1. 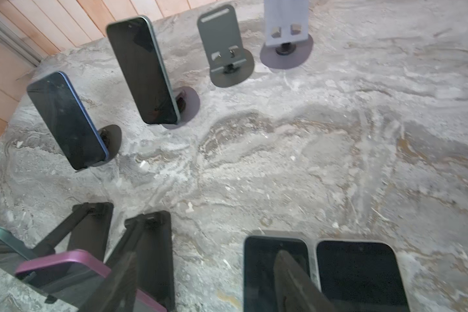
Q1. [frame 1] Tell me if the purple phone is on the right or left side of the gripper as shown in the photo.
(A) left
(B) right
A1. (A)

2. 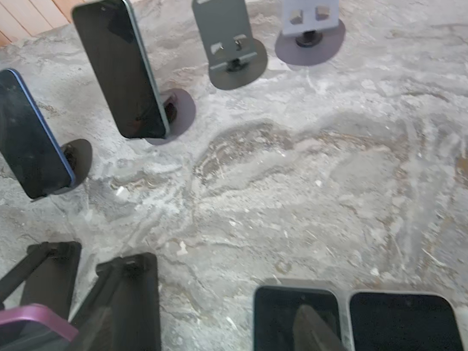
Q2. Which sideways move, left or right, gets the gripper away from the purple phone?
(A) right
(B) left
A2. (A)

